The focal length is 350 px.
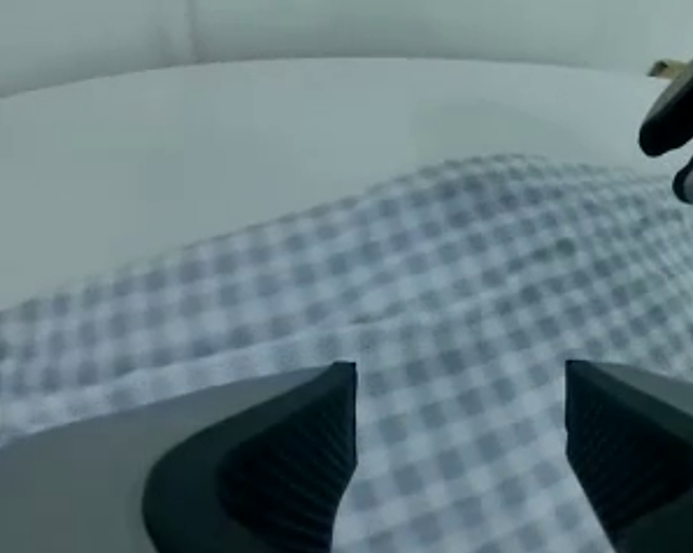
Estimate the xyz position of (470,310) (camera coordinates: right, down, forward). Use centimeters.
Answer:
(6.9, 2.1, 19.4)

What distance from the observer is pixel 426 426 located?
6.64 inches

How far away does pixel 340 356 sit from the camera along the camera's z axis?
186 millimetres

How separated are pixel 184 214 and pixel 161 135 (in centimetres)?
9.6

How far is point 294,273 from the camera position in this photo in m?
0.208

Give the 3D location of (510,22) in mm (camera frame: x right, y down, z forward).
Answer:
(233, -396, 410)

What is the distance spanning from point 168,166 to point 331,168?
12.4cm

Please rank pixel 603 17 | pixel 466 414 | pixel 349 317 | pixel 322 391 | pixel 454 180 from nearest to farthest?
pixel 322 391, pixel 466 414, pixel 349 317, pixel 454 180, pixel 603 17

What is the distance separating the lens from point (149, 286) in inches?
8.32

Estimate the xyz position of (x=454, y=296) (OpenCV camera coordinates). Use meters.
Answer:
(0.061, 0.013, 0.200)

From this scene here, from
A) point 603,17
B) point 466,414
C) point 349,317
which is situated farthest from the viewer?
point 603,17

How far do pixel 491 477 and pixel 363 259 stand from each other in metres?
0.134

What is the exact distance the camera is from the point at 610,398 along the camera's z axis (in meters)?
0.062

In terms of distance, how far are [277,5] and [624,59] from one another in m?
0.754

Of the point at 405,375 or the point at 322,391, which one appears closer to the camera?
the point at 322,391

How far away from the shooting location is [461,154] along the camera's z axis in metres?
0.259

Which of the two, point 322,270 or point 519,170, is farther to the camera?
point 519,170

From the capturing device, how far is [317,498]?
0.283ft

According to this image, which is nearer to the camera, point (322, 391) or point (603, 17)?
point (322, 391)

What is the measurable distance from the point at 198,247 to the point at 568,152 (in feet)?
1.023

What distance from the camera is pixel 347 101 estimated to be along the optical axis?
1.002ft

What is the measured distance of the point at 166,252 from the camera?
22.3 centimetres

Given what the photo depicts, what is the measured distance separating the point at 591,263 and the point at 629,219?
0.227ft
